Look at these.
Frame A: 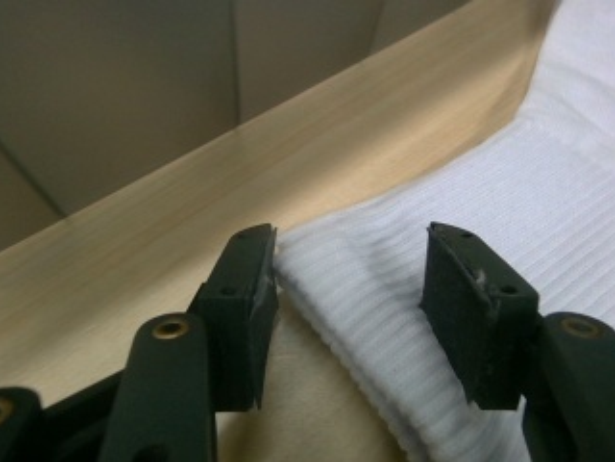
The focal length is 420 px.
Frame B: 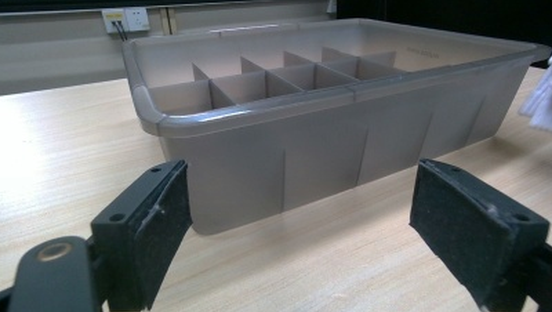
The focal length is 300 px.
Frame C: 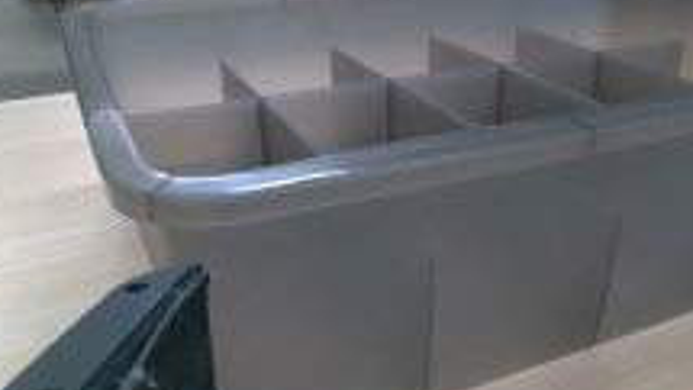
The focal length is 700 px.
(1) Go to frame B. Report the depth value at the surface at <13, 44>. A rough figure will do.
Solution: 1.04 m
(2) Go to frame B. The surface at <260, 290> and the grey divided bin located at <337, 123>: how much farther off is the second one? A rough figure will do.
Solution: 0.02 m
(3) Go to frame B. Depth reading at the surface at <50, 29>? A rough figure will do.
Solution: 1.08 m
